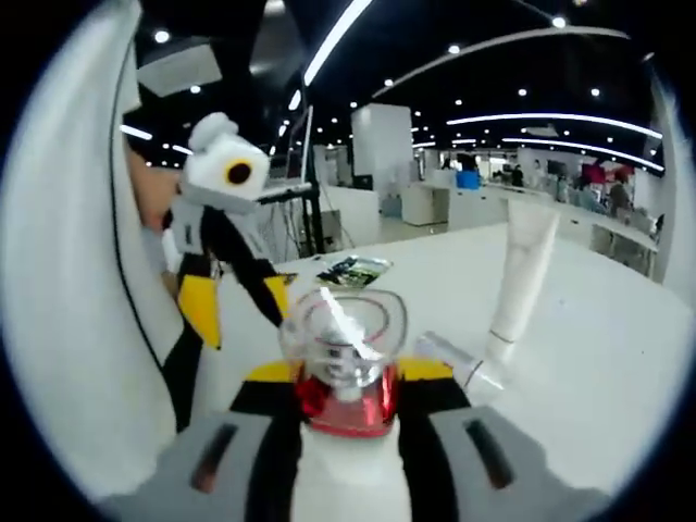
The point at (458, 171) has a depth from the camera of 2.60 m.
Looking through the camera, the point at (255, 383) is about 0.08 m away.
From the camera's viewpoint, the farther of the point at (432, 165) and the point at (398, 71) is the point at (432, 165).
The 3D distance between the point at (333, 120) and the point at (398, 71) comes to 2.47 m.
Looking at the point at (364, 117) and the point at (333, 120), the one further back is the point at (333, 120).
